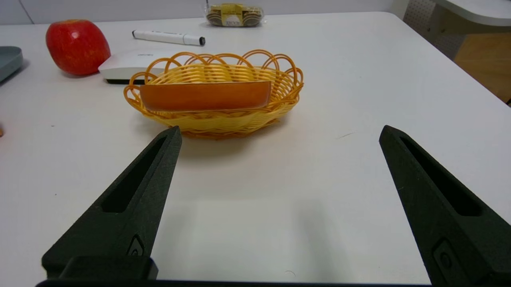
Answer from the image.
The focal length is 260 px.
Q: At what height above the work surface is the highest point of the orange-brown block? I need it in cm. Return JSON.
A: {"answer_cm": 9.5}
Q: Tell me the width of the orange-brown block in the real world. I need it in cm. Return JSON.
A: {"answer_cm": 1.8}
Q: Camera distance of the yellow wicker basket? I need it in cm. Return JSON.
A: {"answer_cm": 29.0}
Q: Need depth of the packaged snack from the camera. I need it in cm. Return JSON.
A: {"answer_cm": 50.5}
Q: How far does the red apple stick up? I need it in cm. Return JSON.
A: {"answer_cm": 6.9}
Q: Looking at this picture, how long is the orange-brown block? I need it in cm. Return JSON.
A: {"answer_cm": 9.2}
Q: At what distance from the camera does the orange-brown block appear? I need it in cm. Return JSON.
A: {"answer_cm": 17.4}
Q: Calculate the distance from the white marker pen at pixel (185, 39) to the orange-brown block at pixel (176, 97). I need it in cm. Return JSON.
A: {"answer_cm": 33.0}
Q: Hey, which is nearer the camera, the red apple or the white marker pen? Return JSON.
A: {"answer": "red apple"}
